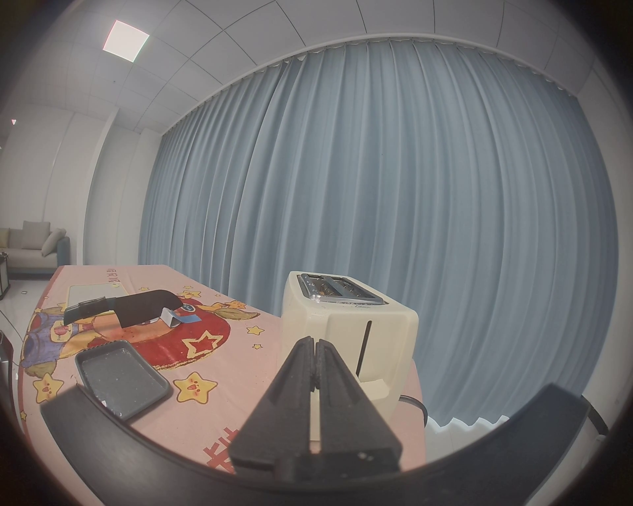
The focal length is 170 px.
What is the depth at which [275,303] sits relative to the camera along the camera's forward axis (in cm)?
105.7

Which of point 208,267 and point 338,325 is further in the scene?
point 208,267

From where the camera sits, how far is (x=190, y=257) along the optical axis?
1.471 meters

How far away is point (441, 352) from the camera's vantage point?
68.2 centimetres

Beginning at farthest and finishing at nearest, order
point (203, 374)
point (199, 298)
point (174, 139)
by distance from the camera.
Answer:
point (174, 139) > point (199, 298) > point (203, 374)

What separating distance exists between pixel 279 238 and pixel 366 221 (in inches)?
21.42

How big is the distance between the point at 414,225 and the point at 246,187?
1106 millimetres

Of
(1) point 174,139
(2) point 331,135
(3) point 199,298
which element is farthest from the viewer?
(1) point 174,139

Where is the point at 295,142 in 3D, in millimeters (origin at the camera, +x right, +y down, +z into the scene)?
(-143, -753, 1045)

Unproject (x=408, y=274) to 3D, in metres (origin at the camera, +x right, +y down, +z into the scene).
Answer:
(0.452, 0.110, 0.775)

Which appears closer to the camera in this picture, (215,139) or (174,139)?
(215,139)

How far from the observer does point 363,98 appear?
2.824ft

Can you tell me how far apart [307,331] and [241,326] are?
1.060ft

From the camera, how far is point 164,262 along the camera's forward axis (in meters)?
1.750

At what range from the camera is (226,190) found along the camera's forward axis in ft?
4.120

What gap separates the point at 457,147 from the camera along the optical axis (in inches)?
25.94

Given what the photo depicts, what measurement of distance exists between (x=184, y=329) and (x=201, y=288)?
1.037 feet

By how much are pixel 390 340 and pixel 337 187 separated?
35.23 inches

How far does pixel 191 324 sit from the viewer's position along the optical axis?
0.314 m

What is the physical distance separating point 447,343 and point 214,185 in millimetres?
2017

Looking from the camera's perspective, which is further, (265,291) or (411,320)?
(265,291)

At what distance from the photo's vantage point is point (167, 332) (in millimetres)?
257

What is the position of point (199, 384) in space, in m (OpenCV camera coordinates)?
(-0.162, 0.184, 0.171)
